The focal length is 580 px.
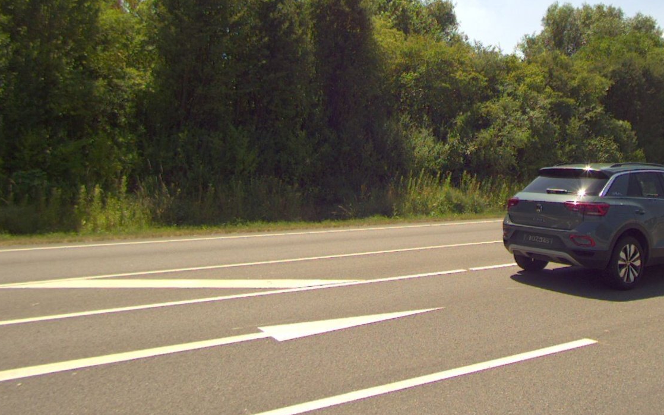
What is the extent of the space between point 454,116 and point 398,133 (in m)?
2.39

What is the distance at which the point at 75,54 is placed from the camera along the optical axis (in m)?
18.2

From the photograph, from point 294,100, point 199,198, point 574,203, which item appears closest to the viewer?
point 574,203

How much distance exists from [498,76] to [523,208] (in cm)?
2073

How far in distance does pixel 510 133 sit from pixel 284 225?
11.6 meters

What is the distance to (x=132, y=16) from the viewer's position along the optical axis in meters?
18.5

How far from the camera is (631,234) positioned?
279 inches

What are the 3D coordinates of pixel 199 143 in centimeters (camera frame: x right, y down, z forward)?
(-377, -181, 1741)

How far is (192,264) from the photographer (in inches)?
348

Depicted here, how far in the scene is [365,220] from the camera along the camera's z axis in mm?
15198

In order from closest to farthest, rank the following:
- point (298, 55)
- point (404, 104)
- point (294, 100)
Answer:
1. point (298, 55)
2. point (294, 100)
3. point (404, 104)

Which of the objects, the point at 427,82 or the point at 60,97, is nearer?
the point at 60,97

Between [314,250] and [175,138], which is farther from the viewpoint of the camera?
[175,138]

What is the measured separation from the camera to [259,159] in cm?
1812

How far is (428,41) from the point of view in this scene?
83.9 feet

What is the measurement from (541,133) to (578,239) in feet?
60.6

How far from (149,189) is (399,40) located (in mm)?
14499

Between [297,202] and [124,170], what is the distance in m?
4.85

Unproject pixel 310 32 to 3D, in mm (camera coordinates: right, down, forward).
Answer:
(-706, -5865, 20261)

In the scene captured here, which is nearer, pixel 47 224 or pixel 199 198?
pixel 47 224

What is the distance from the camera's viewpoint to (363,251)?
390 inches

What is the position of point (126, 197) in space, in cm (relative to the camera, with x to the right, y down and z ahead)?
(-504, -27, 1528)

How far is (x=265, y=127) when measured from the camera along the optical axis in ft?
62.2
